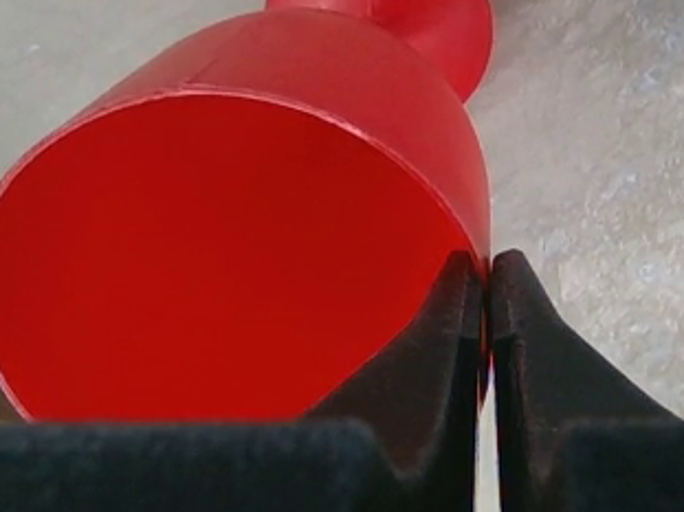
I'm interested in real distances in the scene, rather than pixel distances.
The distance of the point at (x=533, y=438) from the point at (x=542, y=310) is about 4 cm.
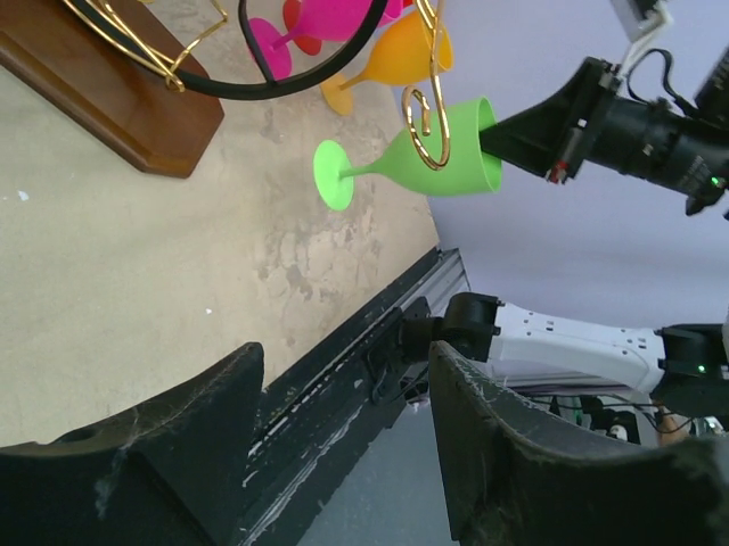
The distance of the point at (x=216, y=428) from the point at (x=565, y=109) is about 38 cm.
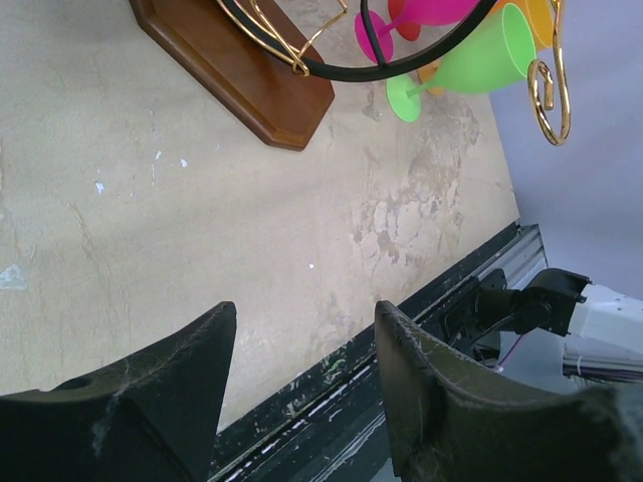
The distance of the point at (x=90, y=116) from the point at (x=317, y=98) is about 23 cm.
